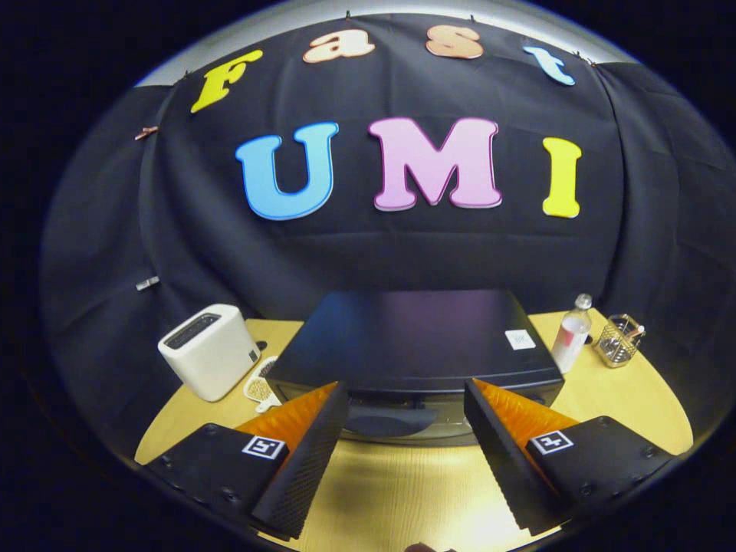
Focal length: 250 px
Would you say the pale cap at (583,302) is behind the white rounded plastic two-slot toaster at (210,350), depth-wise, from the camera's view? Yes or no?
No
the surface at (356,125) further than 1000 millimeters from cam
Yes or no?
No
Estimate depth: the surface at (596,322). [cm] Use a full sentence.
In this image, the depth of the surface at (596,322) is roughly 44.9 centimeters.
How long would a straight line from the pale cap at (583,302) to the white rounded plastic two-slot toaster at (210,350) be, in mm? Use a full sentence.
The pale cap at (583,302) and the white rounded plastic two-slot toaster at (210,350) sit about 708 millimeters from each other.
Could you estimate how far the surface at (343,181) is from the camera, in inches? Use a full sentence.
From the viewpoint of this photo, the surface at (343,181) is 26.8 inches away.
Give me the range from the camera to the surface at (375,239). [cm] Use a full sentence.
From where the picture was taken, the surface at (375,239) is about 73.0 centimeters away.
